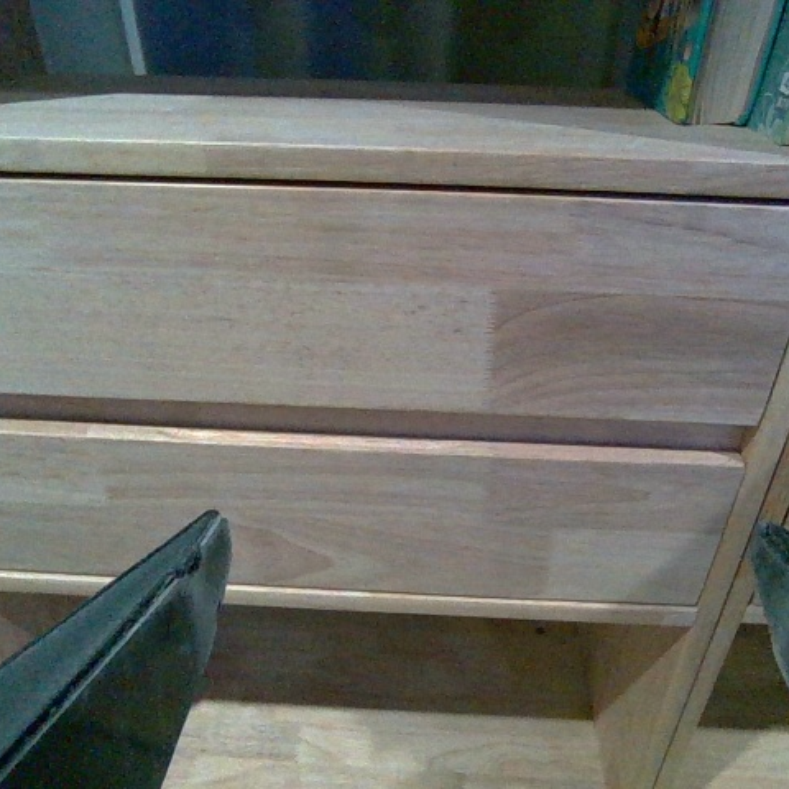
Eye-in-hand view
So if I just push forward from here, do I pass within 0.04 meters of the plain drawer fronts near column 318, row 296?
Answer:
No.
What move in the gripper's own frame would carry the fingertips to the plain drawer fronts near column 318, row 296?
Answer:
Left: 0.070 meters / down: 0.061 meters / forward: 0.265 meters.
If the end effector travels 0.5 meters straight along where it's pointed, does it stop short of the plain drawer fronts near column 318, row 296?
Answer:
No.
